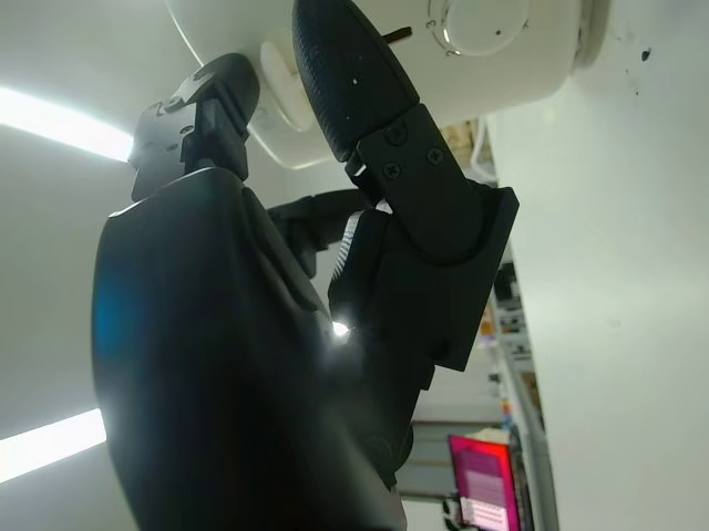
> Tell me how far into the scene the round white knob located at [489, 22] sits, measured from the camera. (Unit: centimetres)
11.5 cm
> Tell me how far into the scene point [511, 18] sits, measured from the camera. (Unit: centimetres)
11.3 cm
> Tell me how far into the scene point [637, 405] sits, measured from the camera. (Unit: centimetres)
16.6 cm
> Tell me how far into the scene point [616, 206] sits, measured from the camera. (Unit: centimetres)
15.2 cm
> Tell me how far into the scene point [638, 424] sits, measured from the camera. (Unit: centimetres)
16.8 cm
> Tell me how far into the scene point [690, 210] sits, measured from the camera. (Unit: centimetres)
10.0 cm
